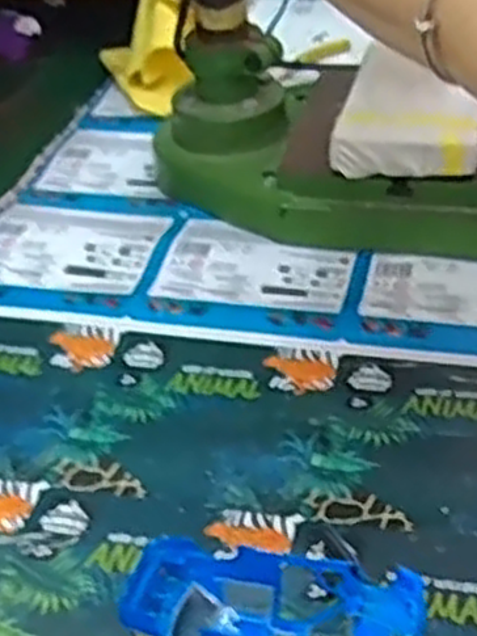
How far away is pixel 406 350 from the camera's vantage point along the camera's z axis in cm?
58.9

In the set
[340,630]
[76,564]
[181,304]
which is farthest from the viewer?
[181,304]

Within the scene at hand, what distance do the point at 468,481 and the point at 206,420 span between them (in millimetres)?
155

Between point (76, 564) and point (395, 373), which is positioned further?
point (395, 373)

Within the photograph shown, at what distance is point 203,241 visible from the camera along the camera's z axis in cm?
69.8

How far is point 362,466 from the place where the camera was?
51.3 cm

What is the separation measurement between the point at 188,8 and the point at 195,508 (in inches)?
15.47

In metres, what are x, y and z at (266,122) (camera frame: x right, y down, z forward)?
(0.021, -0.148, 0.735)

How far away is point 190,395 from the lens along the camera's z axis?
1.884 ft

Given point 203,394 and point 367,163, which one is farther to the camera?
point 367,163

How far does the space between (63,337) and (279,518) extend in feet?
0.715

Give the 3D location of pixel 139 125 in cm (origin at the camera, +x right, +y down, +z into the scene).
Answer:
(-9.0, -17.3, 86.9)

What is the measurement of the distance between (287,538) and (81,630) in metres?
0.114

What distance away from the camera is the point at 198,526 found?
0.490 meters

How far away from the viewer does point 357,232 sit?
681 millimetres

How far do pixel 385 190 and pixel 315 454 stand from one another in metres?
0.232

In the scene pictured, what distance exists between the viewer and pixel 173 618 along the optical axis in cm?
42.8

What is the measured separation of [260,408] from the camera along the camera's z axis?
1.824ft

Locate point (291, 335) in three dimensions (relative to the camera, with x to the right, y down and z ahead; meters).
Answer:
(0.034, 0.012, 0.610)

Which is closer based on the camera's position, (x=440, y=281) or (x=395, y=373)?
(x=395, y=373)

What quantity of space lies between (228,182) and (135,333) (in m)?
0.157

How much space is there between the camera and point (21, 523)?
50.0cm

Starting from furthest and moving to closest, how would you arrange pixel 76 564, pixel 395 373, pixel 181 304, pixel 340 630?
1. pixel 181 304
2. pixel 395 373
3. pixel 76 564
4. pixel 340 630
